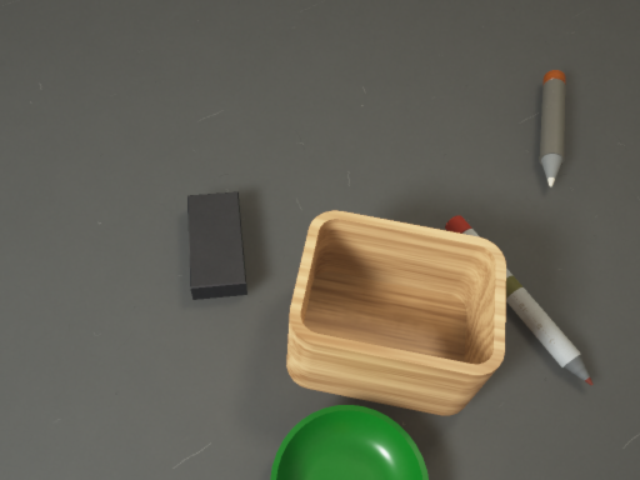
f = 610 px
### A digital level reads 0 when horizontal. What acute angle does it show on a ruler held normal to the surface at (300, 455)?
48 deg

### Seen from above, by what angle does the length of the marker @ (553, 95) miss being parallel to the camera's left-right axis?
77 deg

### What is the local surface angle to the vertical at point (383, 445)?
49 deg

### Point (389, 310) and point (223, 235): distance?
11.3 centimeters

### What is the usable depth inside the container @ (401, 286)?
5.9 centimeters

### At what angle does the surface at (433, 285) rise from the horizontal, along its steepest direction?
88 deg

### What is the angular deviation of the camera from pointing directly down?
33 deg

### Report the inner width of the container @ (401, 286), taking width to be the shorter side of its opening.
7.0 centimeters

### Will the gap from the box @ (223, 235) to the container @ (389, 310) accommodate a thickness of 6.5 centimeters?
nope

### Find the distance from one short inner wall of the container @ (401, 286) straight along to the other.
9.7 centimeters

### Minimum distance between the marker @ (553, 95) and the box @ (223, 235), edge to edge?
21.9 centimeters

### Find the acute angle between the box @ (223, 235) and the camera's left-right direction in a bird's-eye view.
82 deg

